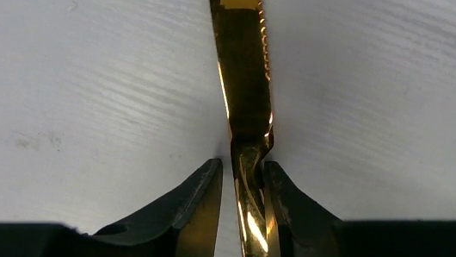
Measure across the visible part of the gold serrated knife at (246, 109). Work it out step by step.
Actual size ≈ 1.7 cm
Edges: (227, 112), (270, 107)
Size in the image = √((270 − 227)² + (112 − 107)²) = 43 px
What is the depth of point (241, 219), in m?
0.16
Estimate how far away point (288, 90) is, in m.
0.13
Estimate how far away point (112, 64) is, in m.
0.13
